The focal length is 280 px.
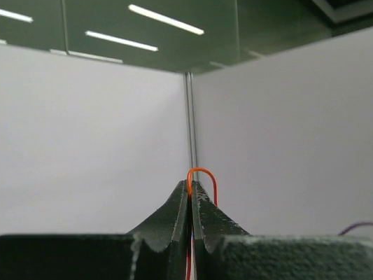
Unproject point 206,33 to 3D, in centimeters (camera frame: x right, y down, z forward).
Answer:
(16.2, -87.2, 229.1)

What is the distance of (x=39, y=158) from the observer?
2.460ft

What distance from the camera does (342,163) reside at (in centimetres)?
80.9

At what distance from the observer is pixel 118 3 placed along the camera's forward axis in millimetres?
1709

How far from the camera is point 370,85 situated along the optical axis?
74.7cm

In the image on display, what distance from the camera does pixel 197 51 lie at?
7.222 ft

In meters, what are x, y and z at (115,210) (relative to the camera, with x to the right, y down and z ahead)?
(-0.239, 0.238, 0.914)

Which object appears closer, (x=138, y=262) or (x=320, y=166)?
(x=138, y=262)

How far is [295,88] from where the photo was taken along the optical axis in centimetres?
89.5

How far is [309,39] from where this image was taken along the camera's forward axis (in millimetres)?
3070

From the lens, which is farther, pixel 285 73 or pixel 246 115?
pixel 246 115

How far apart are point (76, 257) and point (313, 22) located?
353.7 centimetres

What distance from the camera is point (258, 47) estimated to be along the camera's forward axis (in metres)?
2.855

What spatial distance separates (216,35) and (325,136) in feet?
5.881

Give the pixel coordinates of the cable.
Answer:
(204, 170)

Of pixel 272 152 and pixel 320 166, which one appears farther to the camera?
pixel 272 152

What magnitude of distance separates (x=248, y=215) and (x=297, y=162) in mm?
291

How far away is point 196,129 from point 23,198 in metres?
0.696
